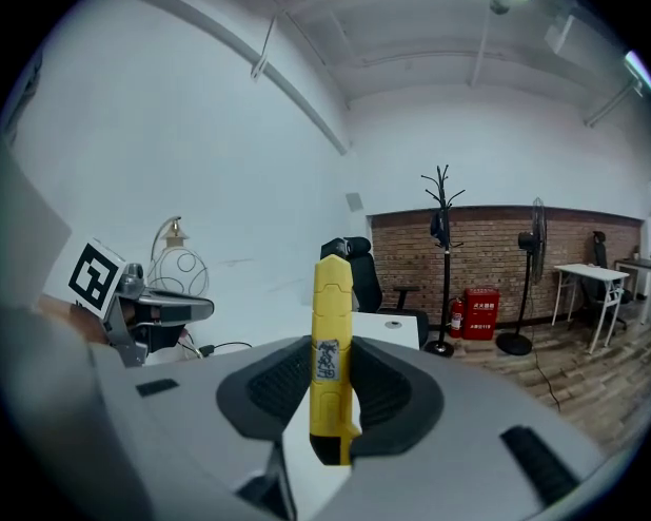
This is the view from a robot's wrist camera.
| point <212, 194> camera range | 19.0 inches |
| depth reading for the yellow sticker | no yellow sticker visible |
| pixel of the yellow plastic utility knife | <333, 295> |
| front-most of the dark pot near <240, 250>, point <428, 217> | dark pot not visible |
